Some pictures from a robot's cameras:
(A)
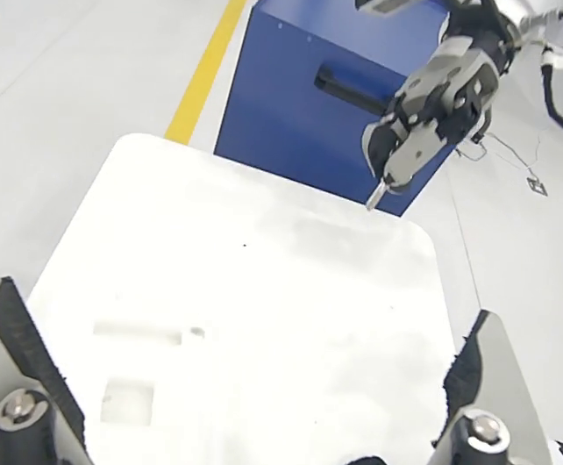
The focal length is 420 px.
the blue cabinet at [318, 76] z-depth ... 71.9 centimeters
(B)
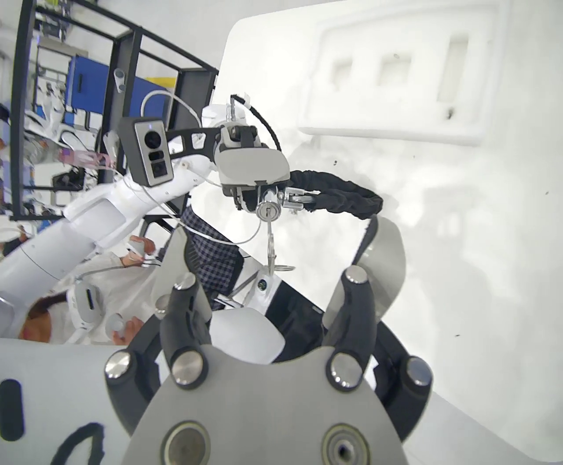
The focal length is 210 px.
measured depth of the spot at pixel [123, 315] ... 69.4 centimeters
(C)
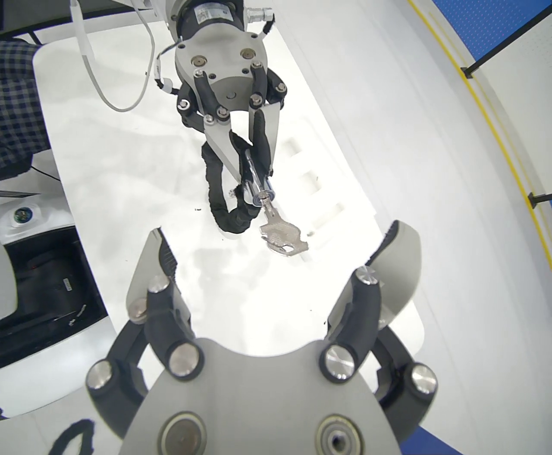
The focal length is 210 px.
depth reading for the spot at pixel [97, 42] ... 42.1 centimeters
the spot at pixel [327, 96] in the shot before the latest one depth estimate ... 39.3 centimeters
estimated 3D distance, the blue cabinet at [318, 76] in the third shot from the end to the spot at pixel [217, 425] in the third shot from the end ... 56.0 centimeters
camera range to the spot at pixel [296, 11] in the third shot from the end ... 75.3 centimeters
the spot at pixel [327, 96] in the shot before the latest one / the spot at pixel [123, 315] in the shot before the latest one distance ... 88.4 centimeters
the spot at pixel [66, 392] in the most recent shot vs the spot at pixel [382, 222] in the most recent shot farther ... the spot at pixel [382, 222] in the most recent shot
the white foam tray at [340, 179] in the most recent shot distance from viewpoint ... 48.8 centimeters
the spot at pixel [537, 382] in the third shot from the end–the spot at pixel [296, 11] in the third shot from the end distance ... 156.0 centimeters
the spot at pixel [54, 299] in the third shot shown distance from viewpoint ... 55.4 centimeters
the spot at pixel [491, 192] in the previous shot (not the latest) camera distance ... 27.7 centimeters
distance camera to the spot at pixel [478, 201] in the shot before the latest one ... 28.7 centimeters
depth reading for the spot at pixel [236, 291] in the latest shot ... 41.1 centimeters
